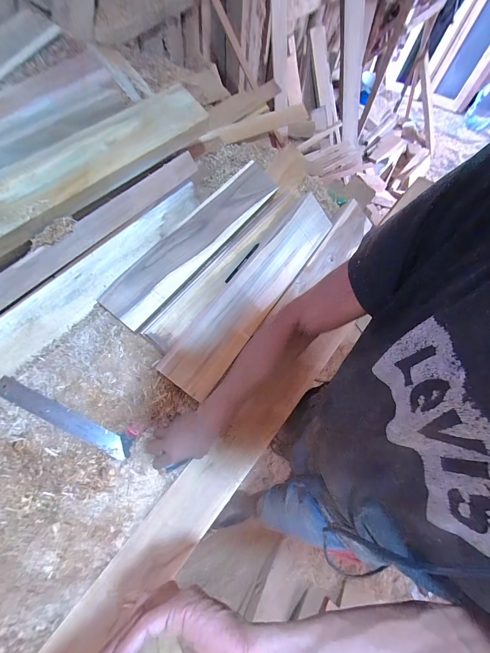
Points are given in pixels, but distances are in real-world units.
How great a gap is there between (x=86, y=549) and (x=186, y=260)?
0.62 metres

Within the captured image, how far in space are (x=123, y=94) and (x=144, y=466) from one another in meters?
1.00

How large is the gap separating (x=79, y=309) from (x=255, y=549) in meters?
1.21

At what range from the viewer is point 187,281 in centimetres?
63.0

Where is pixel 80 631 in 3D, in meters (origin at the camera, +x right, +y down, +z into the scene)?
(-0.287, 0.532, 0.459)

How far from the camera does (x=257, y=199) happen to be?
734mm

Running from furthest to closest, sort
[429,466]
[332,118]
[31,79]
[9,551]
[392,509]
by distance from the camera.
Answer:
[332,118] → [31,79] → [9,551] → [392,509] → [429,466]

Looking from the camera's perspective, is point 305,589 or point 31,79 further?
point 305,589

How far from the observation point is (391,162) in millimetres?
1986

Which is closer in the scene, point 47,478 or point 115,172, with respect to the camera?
point 47,478

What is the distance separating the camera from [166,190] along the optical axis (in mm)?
672

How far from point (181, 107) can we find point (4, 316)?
627 millimetres

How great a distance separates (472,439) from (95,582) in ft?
2.20

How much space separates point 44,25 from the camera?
727mm

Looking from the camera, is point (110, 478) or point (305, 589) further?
point (305, 589)

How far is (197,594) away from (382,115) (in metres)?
2.56

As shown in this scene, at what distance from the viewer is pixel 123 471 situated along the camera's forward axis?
0.54 m

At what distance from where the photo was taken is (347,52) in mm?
1555

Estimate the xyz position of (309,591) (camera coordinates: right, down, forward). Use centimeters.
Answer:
(25.0, 103.1, 102.4)

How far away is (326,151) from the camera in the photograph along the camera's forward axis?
1368mm

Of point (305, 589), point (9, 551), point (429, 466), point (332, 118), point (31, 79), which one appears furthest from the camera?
point (332, 118)

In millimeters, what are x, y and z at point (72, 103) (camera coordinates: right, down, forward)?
(-439, -566, 668)

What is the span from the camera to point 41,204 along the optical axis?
516mm
